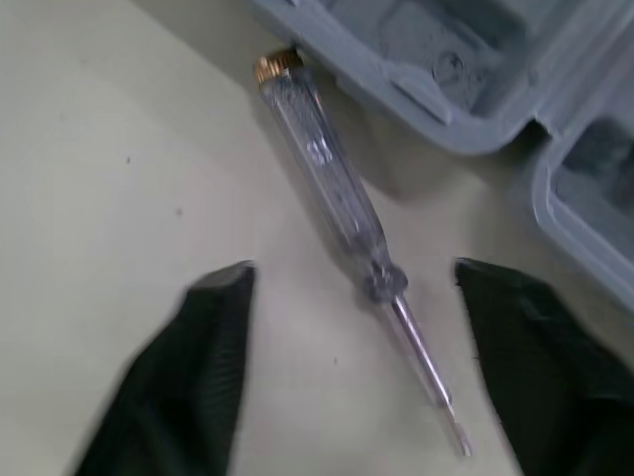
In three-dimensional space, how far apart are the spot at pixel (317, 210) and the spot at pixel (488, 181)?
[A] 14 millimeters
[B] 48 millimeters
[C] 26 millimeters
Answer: [B] 48 millimeters
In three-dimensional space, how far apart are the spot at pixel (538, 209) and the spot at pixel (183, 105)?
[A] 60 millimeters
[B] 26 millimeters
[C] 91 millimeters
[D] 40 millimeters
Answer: [C] 91 millimeters
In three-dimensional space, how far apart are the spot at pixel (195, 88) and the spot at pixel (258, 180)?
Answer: 29 millimeters
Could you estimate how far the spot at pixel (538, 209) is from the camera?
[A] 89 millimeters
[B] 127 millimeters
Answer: [A] 89 millimeters
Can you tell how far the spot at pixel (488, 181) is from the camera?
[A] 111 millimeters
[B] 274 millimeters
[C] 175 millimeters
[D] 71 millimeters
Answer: [A] 111 millimeters
